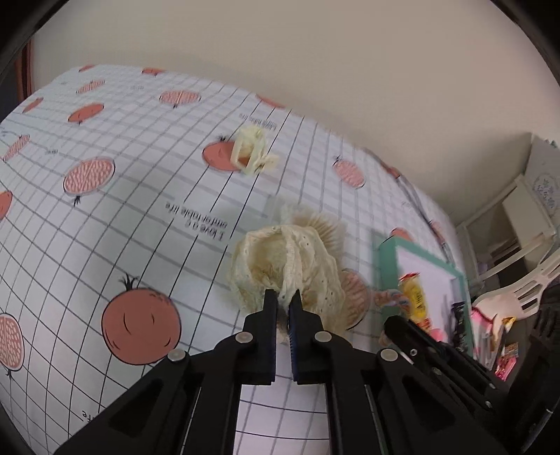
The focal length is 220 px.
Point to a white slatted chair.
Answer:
(525,297)

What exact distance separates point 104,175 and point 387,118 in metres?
0.518

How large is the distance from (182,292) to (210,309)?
28 mm

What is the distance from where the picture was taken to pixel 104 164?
0.592 feet

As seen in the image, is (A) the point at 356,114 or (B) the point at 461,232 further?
(B) the point at 461,232

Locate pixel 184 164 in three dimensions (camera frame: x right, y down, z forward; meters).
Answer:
(-0.109, -0.089, 0.222)

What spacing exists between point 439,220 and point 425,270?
0.218 meters

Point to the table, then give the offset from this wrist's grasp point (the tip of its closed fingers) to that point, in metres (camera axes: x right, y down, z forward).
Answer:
(105, 217), offset (-0.169, -0.058, 0.028)

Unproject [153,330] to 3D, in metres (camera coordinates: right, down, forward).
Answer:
(-0.098, 0.070, 0.137)

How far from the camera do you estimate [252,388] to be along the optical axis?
0.467ft

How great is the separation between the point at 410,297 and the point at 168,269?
261 mm

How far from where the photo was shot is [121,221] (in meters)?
0.164

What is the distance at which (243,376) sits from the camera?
64 millimetres

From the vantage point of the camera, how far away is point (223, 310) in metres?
0.167

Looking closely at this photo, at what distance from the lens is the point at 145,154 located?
20.8 cm

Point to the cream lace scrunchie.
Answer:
(290, 266)

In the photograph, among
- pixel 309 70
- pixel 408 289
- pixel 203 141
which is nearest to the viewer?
pixel 408 289

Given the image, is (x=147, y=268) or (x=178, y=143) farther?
(x=178, y=143)

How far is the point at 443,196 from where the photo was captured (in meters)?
0.471

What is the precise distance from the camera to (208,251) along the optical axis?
0.186m
